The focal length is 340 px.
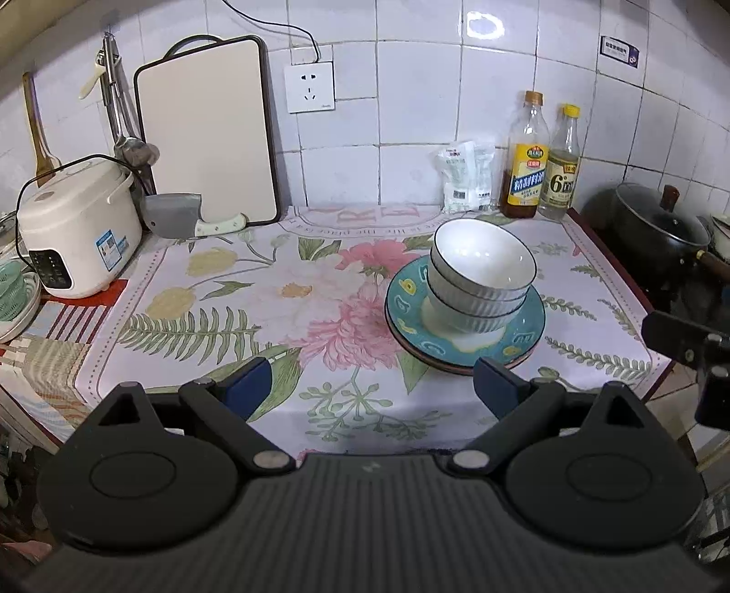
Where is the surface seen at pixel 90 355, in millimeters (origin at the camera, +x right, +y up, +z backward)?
(-443, -117, -398)

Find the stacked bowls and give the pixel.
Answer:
(479, 273)

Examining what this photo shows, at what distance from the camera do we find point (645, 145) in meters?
0.58

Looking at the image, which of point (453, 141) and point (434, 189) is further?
point (434, 189)

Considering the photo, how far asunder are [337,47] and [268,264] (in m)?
0.40

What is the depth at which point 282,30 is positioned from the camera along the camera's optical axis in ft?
1.52

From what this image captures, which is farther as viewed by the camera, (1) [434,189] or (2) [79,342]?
(1) [434,189]

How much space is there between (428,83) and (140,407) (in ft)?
2.08

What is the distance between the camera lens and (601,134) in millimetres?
578

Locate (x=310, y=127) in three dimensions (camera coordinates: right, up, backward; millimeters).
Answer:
(-108, 291, -591)

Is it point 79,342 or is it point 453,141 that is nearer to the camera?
point 79,342

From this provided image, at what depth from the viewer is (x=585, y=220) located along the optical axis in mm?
720

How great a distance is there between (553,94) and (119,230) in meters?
0.89

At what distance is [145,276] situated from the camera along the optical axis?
539 millimetres

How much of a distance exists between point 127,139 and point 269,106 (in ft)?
0.96

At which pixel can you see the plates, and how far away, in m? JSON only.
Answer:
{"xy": [445, 340], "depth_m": 0.393}

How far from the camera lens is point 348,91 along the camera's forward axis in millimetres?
548

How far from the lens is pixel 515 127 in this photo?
571mm

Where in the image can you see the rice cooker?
(77, 224)

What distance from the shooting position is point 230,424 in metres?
0.07
